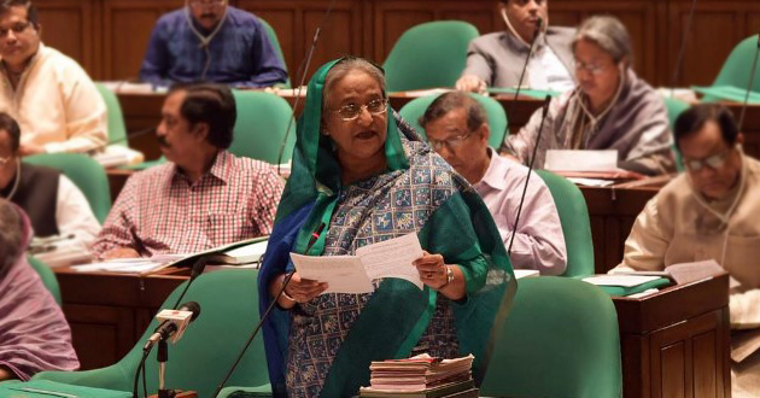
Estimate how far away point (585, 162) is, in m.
9.495
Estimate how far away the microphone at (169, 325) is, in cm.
581.5
